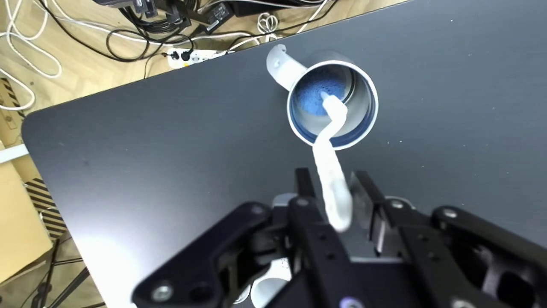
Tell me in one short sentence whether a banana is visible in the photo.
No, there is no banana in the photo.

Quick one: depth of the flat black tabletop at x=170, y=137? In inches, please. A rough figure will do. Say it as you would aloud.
twenty-three inches

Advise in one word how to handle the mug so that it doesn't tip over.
Gently

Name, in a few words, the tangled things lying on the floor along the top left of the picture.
Black and white cables

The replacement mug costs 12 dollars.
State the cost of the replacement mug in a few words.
12 dollars

